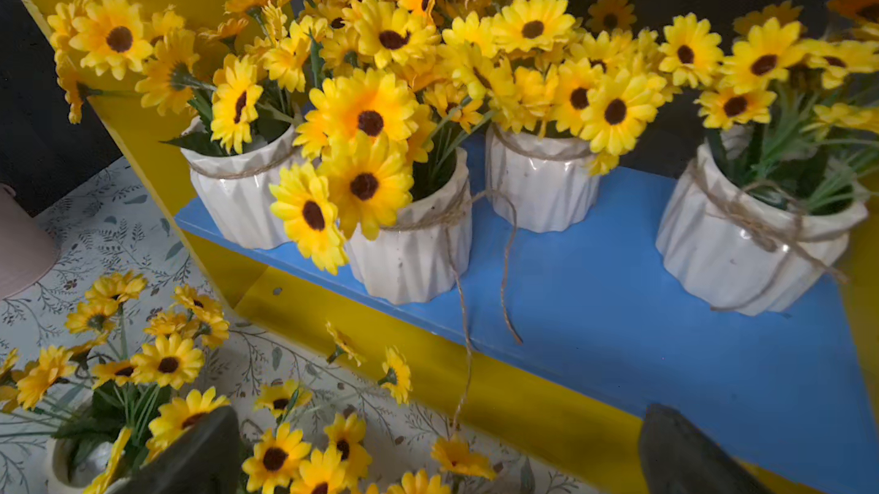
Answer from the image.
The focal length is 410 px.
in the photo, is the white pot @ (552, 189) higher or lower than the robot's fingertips higher
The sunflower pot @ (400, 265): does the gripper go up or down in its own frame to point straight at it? down
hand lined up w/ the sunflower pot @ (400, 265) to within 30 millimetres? no
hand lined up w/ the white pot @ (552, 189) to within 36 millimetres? no
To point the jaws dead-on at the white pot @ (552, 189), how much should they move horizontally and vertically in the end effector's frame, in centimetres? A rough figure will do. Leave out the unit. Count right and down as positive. (7, 4)
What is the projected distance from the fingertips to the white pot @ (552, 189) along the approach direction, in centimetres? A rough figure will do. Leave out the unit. 21
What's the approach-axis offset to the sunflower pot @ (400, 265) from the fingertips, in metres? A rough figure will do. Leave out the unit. 0.15
